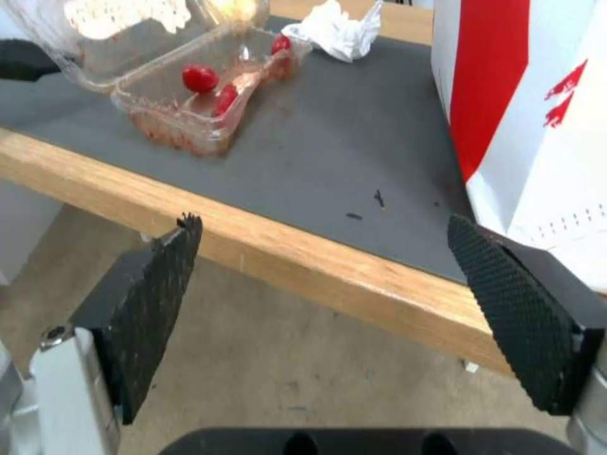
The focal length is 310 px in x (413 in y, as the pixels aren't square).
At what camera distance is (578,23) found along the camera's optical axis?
0.136 meters

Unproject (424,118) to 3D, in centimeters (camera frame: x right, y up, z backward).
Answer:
(12.7, 8.7, -32.0)

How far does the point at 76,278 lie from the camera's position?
1.137 meters

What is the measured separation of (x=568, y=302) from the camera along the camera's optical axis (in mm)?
77

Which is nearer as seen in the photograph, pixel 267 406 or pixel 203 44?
pixel 203 44

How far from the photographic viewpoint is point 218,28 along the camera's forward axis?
1.167 feet

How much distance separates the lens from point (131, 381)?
8.1 cm

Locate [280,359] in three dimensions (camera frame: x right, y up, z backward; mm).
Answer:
(-76, -325, -1022)

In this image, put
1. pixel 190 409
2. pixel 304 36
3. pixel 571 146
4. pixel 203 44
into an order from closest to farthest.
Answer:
pixel 571 146, pixel 203 44, pixel 304 36, pixel 190 409

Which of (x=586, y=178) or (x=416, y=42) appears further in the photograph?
(x=416, y=42)

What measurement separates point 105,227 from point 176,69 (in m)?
1.226

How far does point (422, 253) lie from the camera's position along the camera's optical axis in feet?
0.660

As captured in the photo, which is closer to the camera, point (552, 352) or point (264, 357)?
point (552, 352)

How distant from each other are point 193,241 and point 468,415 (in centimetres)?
110.0

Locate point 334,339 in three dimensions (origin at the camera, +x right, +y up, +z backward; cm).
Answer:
(11.0, -29.0, -108.0)

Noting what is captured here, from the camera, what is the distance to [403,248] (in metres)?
0.203

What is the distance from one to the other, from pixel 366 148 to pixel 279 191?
0.308 feet

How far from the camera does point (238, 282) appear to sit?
119.4 cm

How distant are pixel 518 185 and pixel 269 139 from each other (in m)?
0.188

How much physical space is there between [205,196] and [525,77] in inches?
7.95

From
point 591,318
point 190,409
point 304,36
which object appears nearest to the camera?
point 591,318

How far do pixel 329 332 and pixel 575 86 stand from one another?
1.007m

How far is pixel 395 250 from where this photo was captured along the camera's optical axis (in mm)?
201
